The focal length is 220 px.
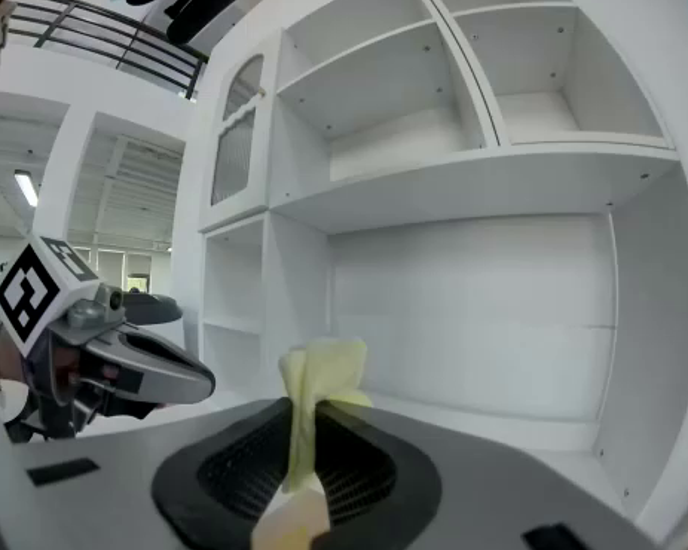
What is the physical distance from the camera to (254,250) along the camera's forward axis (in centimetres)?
73.2

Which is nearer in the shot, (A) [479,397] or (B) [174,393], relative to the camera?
(B) [174,393]

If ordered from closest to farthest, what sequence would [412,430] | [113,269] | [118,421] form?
1. [412,430]
2. [118,421]
3. [113,269]

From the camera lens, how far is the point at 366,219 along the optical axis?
20.62 inches

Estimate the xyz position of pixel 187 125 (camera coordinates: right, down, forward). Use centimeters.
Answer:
(-132.8, -139.0, 151.6)

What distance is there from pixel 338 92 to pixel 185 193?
4.815 ft

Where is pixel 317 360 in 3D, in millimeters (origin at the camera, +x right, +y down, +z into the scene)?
(-13, 43, 106)

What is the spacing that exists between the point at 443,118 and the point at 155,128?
206.8 cm

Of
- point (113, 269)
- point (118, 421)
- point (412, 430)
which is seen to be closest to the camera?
point (412, 430)

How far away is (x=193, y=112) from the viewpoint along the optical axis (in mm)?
1542

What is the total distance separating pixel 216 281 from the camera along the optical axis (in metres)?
0.592

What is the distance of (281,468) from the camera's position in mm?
83

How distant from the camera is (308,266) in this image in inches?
22.06

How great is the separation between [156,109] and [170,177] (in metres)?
1.472

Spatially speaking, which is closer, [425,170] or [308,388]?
[308,388]

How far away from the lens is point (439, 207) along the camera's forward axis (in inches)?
17.55

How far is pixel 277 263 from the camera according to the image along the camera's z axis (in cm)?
46.2

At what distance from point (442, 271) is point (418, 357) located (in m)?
0.213

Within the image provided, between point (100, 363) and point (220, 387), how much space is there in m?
0.598

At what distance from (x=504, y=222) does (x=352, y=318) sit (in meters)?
0.445

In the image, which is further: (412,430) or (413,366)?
(413,366)

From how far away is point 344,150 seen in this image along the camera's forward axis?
66.4 centimetres

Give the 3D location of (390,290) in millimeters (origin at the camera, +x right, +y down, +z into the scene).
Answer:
(119, 39, 580)
